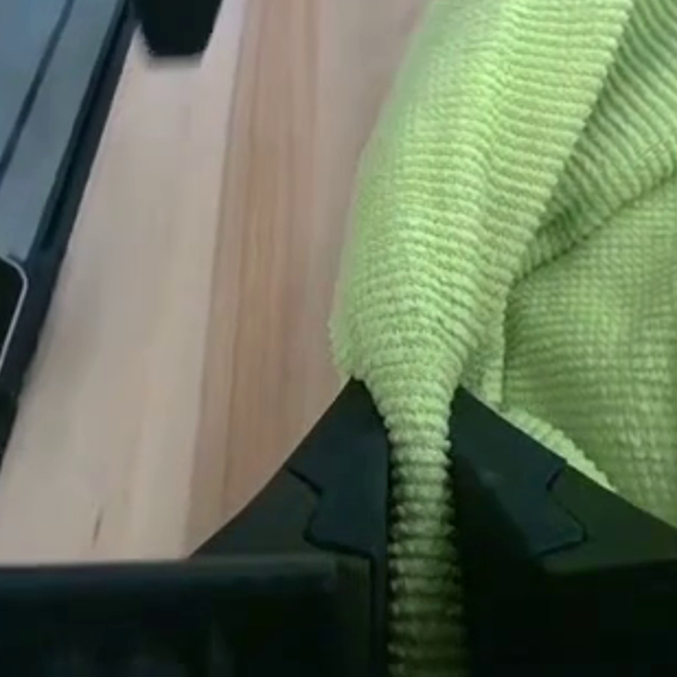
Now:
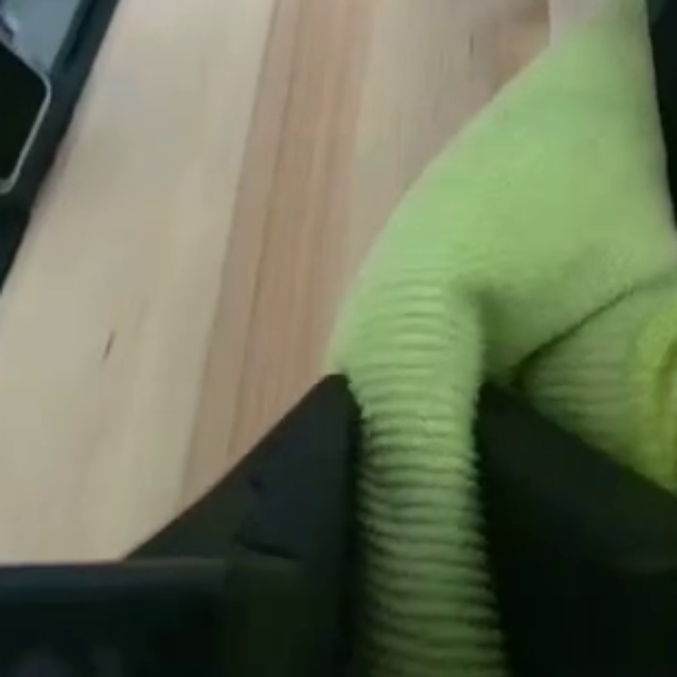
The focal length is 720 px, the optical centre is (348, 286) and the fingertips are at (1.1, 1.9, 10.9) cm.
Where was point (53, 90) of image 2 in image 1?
[30, 280]
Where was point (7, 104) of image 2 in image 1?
out of view
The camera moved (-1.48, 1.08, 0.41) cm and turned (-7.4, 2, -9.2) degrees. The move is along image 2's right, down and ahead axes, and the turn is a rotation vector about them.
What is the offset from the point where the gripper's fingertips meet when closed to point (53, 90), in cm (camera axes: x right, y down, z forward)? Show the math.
Same point in image 1: (30, 280)
Lens distortion: small
Without the rotation = (30, 280) rotated by (7.4, -2, 9.2) degrees = (8, 131)
Parallax in x = 8 - 53 = -45 px
Pixels from centre = 8 - 348 = -340 px
Depth = (focal length * move right - pixels from centre * move ahead) / parallax = (720 * (-1.48) - (-340) * 0.41) / (-45) = (-1065.6 - (-139.4)) / (-45) = -926.2 / (-45) = 20.6 cm
Right of the camera = (x - centre x) * depth / focal length = (53 - 348) * 20.6 / 720 = -8.4 cm
Down from the camera = (y - centre y) * depth / focal length = (90 - 286) * 20.6 / 720 = -5.6 cm
Offset = (right, down, depth) - fingertips = (-8.4, -5.6, 20.6) - (1.1, 1.9, 10.9) = (-9.5, -7.5, 9.7) cm
If I closed now, would that point be between the fingertips? no
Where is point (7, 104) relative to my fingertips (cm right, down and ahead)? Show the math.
Same point in image 1: out of view, so can't triangulate
Depth by eye ≈ 19.0 cm
Right of the camera = (x - centre x) * depth / focal length = (7 - 348) * 19.0 / 720 = -9.0 cm
Down from the camera = (y - centre y) * depth / focal length = (104 - 286) * 19.0 / 720 = -4.8 cm
Offset = (right, down, depth) - fingertips = (-9.0, -4.8, 19.0) - (1.1, 1.9, 10.9) = (-10.1, -6.7, 8.1) cm
If I closed now, would that point be between the fingertips? no
